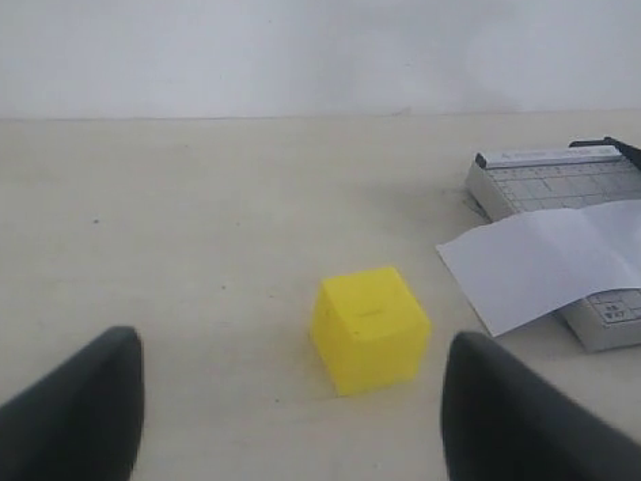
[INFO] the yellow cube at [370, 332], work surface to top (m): 0.064
